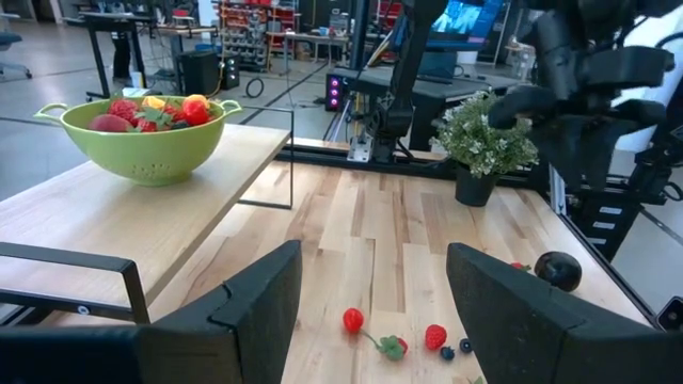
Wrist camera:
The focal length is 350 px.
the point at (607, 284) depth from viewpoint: 512mm
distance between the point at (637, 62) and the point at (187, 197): 438mm
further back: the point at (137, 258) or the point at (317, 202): the point at (317, 202)
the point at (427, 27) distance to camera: 637mm
